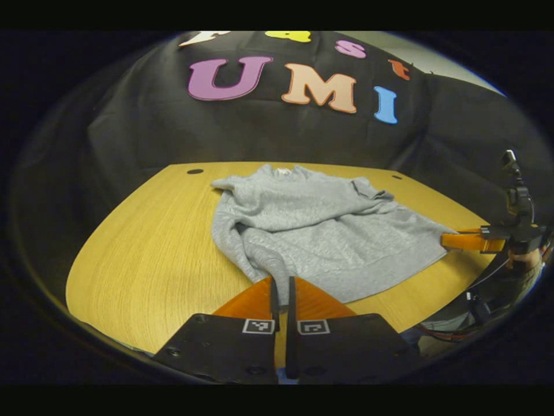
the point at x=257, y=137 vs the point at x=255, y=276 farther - the point at x=257, y=137
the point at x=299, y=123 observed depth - 70.3 centimetres
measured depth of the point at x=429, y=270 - 19.0 centimetres
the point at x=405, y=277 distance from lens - 18.3 centimetres
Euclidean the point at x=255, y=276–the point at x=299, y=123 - 72.9 centimetres
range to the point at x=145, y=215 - 30.2 centimetres
